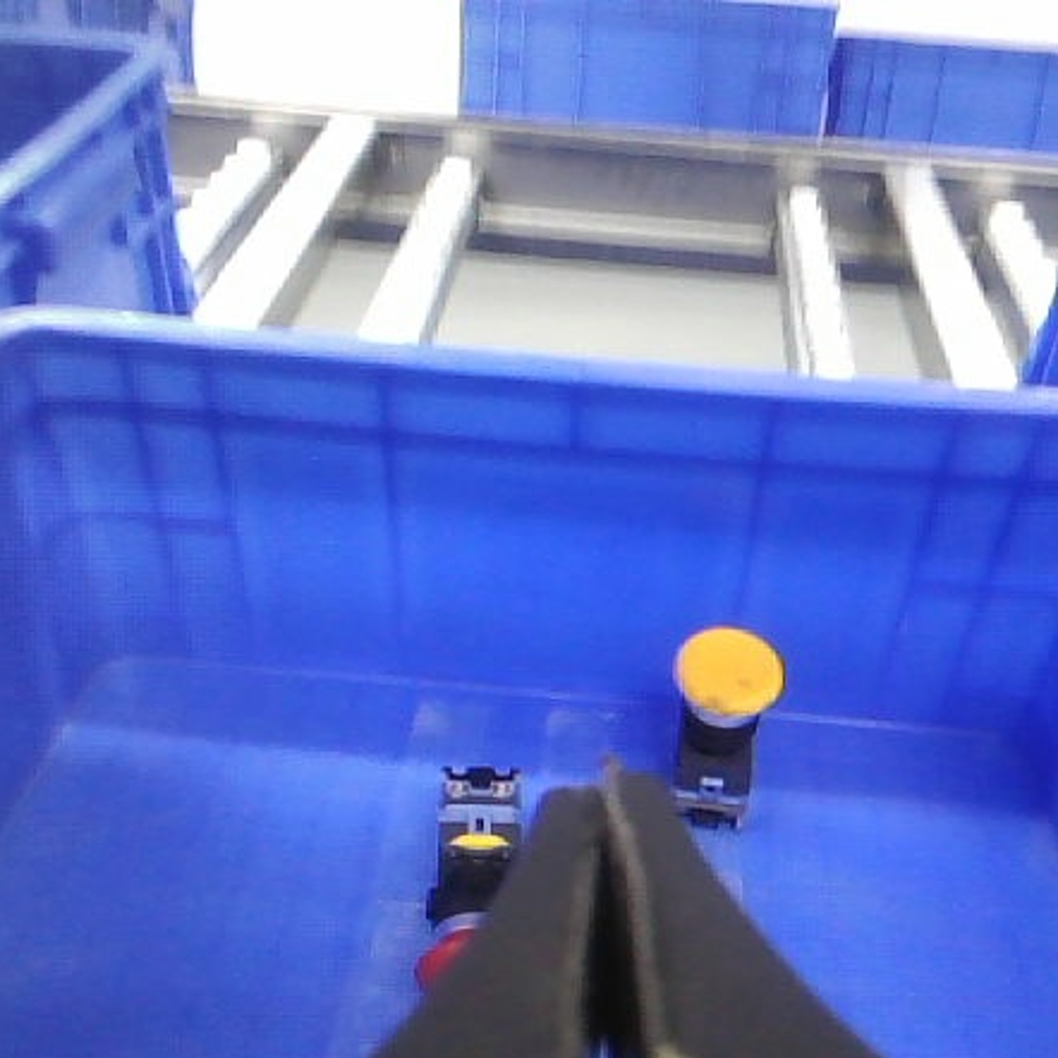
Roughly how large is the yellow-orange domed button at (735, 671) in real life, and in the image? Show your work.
Physical size ≈ 3.7 cm
Opposite edges: (676, 671), (783, 671)
Apparent size = 783 − 676 = 107 px
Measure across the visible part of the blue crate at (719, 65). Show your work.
Physical size ≈ 34.1 cm
Opposite edges: (463, 68), (827, 68)
Apparent size = 827 − 463 = 364 px
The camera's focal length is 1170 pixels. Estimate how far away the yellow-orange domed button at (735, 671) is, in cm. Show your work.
Depth = focal length × physical size ÷ apparent size = 1170 × 3.7 ÷ 107 = 40.5 cm
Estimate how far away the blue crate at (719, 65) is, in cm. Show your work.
Depth = focal length × physical size ÷ apparent size = 1170 × 34.1 ÷ 364 = 109.6 cm
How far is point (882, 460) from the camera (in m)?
0.407
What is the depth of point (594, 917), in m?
0.089
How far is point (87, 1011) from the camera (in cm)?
38.5
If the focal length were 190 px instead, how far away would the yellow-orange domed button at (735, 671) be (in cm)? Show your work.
Depth = focal length × physical size ÷ apparent size = 190 × 3.7 ÷ 107 = 6.6 cm
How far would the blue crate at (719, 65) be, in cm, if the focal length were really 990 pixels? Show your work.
Depth = focal length × physical size ÷ apparent size = 990 × 34.1 ÷ 364 = 92.7 cm
